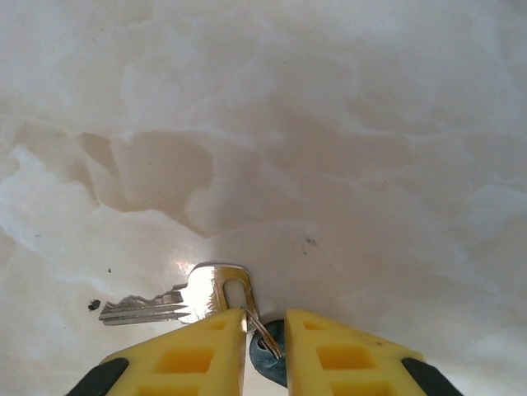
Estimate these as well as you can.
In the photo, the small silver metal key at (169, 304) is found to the left of the gripper.
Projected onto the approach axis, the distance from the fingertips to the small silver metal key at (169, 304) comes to 1 cm.
